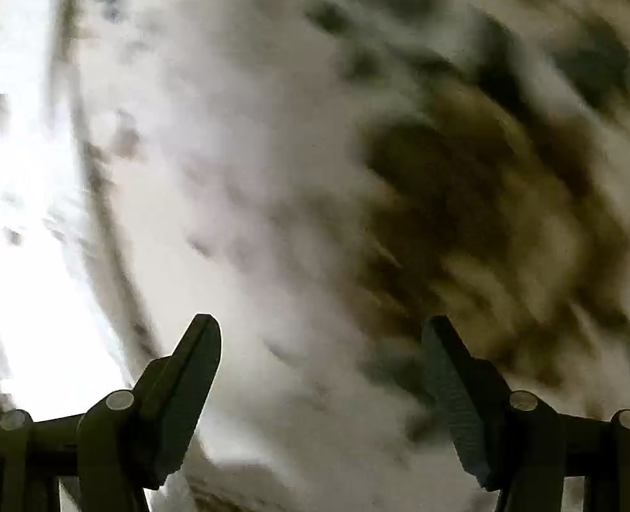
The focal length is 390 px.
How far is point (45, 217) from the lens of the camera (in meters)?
0.247

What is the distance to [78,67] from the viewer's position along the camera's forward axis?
0.190 meters

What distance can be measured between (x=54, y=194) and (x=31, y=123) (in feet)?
0.187

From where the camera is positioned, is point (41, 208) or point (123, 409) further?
point (41, 208)

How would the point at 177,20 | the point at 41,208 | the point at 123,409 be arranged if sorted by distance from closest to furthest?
the point at 123,409
the point at 177,20
the point at 41,208

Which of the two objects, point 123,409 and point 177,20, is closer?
point 123,409

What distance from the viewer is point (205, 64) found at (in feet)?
0.539

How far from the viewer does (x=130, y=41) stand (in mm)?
170

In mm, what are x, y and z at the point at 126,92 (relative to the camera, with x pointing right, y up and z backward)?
(-102, 85, -181)

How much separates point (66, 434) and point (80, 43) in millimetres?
220

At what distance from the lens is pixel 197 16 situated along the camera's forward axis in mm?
155

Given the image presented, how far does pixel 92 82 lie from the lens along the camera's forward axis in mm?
188

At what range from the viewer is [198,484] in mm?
295

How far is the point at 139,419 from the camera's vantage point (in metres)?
0.071

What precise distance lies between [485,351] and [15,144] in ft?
1.135

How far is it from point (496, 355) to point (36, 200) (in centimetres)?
31.9

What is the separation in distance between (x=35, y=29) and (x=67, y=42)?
4.8 cm

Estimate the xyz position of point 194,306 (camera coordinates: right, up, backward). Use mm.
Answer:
(-69, -30, -220)

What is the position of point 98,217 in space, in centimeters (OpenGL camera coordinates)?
(-13.6, 2.1, -22.1)

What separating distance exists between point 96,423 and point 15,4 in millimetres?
322

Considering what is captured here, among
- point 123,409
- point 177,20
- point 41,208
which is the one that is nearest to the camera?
point 123,409

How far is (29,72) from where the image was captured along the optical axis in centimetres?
20.7
